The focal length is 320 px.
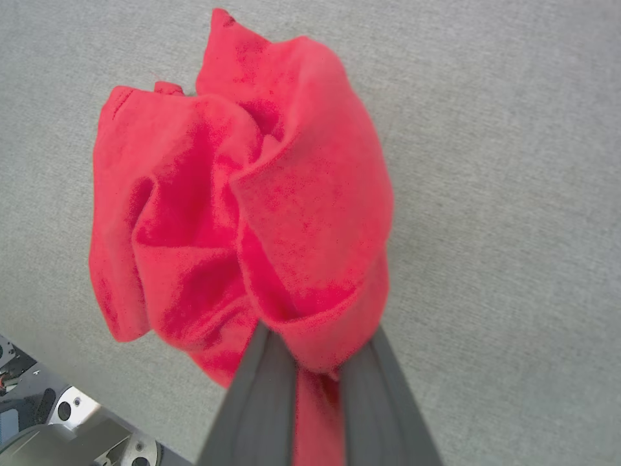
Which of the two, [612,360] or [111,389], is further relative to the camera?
[111,389]

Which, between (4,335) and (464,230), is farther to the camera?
(4,335)

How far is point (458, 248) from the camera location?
18.8 cm

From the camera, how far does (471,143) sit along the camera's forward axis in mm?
193

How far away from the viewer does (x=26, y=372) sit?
0.502m

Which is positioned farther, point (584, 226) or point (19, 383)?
point (19, 383)

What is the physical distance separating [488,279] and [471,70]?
13.3 cm

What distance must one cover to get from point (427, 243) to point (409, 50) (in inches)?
5.04

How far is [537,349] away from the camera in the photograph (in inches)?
7.03

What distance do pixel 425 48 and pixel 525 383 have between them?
8.46 inches

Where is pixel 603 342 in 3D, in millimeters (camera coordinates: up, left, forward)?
(-62, -167, 173)

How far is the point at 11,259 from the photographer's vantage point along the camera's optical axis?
0.822ft

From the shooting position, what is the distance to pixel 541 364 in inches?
7.00

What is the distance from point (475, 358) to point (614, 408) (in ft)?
0.272

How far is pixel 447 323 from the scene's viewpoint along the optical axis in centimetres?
18.6

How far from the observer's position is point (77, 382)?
0.797ft

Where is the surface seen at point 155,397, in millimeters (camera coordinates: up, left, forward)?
(-117, 110, 225)

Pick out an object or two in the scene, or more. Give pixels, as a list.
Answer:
- garment (251, 214)
